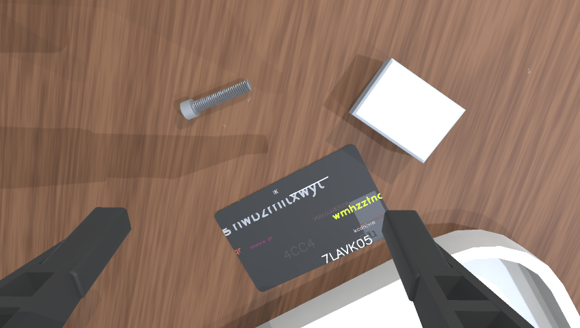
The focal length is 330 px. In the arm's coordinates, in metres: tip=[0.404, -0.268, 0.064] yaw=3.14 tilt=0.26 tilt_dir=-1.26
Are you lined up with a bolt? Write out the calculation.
Bolt: at (213, 100)
Spot straight below the gripper: (281, 168)
Gap right in the image ≈ -0.034 m
Gap up in the image ≈ 0.035 m
Image right, in the arm's axes = (cos(yaw), sin(yaw)) = (cos(3.14), sin(3.14)) = (-1.000, 0.002)
Image up, in the arm's axes = (-sin(yaw), cos(yaw)) = (-0.002, -1.000)
Move = gap right × image right + gap up × image up = -0.034 × (-1.000, 0.002) + 0.035 × (-0.002, -1.000) = (0.034, -0.035) m
Target = tip + move = (0.404, -0.268) + (0.034, -0.035) = (0.438, -0.303) m
Length of the move = √(0.034² + (-0.035)²) = 0.049 m
Lined up (within 0.02 m)? 0.049 ≥ 0.02, so no
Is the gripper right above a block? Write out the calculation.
Block: at (406, 110)
Spot straight below the gripper: (281, 168)
Gap right in the image ≈ 0.057 m
Gap up in the image ≈ 0.031 m
Image right, in the arm's axes = (cos(yaw), sin(yaw)) = (cos(3.14), sin(3.14)) = (-1.000, 0.002)
Image up, in the arm's axes = (-sin(yaw), cos(yaw)) = (-0.002, -1.000)
Move = gap right × image right + gap up × image up = 0.057 × (-1.000, 0.002) + 0.031 × (-0.002, -1.000) = (-0.057, -0.031) m
Target = tip + move = (0.404, -0.268) + (-0.057, -0.031) = (0.347, -0.299) m
Length of the move = √((-0.057)² + (-0.031)²) = 0.065 m
Lined up (within 0.02 m)? 0.065 ≥ 0.02, so no
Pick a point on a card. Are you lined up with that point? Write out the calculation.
Card: at (305, 219)
Spot straight below the gripper: (281, 168)
Gap right in the image ≈ 0.013 m
Gap up in the image ≈ -0.028 m
Image right, in the arm's axes = (cos(yaw), sin(yaw)) = (cos(3.14), sin(3.14)) = (-1.000, 0.002)
Image up, in the arm's axes = (-sin(yaw), cos(yaw)) = (-0.002, -1.000)
Move = gap right × image right + gap up × image up = 0.013 × (-1.000, 0.002) + (-0.028) × (-0.002, -1.000) = (-0.013, 0.028) m
Target = tip + move = (0.404, -0.268) + (-0.013, 0.028) = (0.391, -0.240) m
Length of the move = √((-0.013)² + 0.028²) = 0.031 m
Lined up (within 0.02 m)? 0.031 ≥ 0.02, so no
